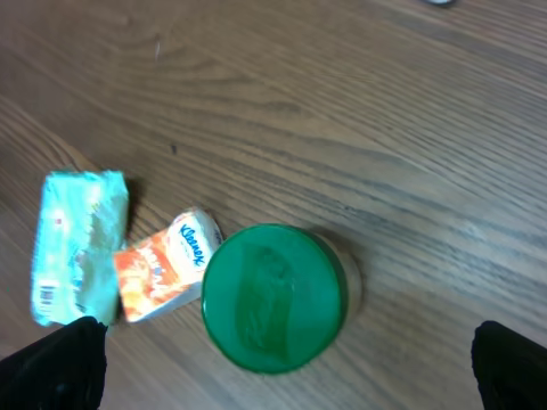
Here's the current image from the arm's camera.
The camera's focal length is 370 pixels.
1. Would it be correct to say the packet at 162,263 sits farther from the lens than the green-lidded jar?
Yes
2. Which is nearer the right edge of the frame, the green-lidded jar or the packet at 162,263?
The green-lidded jar
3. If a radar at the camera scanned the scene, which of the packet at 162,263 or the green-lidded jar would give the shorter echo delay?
The green-lidded jar
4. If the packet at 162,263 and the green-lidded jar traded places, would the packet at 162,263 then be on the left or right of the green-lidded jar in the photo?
Right
